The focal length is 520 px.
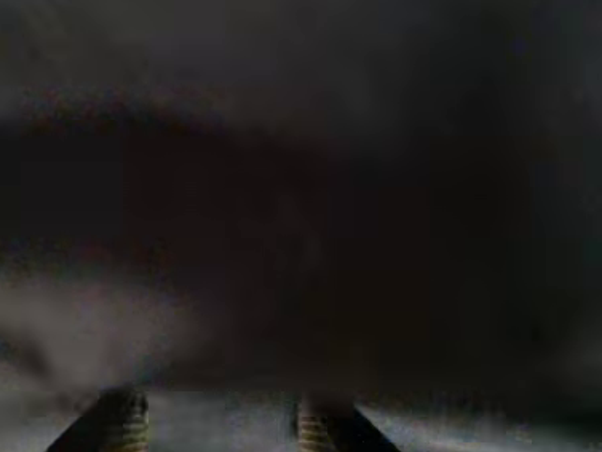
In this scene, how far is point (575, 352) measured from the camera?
0.348 feet

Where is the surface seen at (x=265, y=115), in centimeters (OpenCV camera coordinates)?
(-0.6, -1.8, 8.5)

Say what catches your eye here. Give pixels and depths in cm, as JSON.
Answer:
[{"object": "cloth", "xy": [225, 171], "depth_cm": 8.8}]

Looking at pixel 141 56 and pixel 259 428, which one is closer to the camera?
pixel 141 56

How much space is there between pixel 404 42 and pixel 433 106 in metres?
0.01

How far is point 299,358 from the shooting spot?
0.10 m

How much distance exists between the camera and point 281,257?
95mm

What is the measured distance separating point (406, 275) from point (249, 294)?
1.13 inches

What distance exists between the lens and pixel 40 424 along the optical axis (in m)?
0.11

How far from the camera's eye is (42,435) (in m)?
0.11

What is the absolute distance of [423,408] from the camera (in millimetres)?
110

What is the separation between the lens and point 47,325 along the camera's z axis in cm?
10.0

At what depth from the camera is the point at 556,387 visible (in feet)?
0.36

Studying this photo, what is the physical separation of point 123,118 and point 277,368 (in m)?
0.06

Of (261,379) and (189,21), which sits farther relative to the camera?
(261,379)

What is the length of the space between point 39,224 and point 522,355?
0.10 metres

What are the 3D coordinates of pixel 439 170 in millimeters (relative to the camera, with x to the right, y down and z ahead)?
(23, -9, 91)

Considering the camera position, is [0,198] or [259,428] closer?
[0,198]
